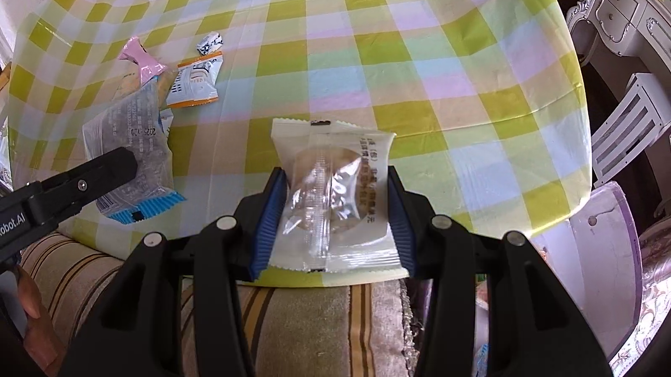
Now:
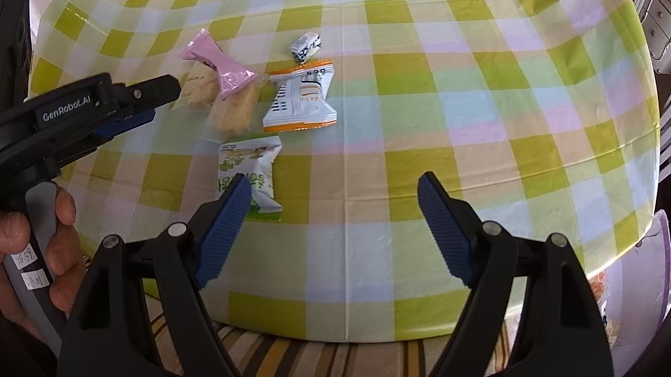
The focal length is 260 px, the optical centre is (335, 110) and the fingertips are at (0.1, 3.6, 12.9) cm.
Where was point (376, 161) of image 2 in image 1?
[242, 127]
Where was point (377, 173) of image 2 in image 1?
[241, 136]
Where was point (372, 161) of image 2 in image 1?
[239, 127]
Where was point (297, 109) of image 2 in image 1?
[188, 89]
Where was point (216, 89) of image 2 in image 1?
[139, 81]
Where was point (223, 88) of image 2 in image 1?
[141, 79]
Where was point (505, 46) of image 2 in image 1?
[392, 27]
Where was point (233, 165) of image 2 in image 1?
[136, 133]
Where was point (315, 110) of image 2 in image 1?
[200, 89]
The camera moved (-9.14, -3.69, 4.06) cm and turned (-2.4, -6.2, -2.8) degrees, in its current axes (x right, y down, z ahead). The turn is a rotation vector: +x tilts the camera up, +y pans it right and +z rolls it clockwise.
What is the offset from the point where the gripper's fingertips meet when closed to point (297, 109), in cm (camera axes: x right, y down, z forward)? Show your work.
Same point in image 1: (188, 89)
Lens distortion: too large to triangulate
Estimated depth: about 20.5 cm
Right of the camera = (x - centre x) * depth / focal length = (297 - 335) * 20.5 / 260 = -3.0 cm
Down from the camera = (y - centre y) * depth / focal length = (109 - 110) * 20.5 / 260 = -0.1 cm
From the fingertips = (right, down, depth) - fingertips = (-3.0, -0.1, 20.5) - (0.1, 3.6, 12.9) = (-3.1, -3.7, 7.6) cm
If I closed now, would that point be between the fingertips? no
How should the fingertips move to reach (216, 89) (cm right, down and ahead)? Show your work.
Same point in image 1: (139, 81)
Lens distortion: too large to triangulate
Estimated depth: about 24.3 cm
Right of the camera: about -12.0 cm
Down from the camera: about -2.1 cm
From the fingertips = (right, down, depth) - fingertips = (-12.0, -2.1, 24.3) - (0.1, 3.6, 12.9) = (-12.1, -5.7, 11.4) cm
If I closed now, would that point be between the fingertips? no
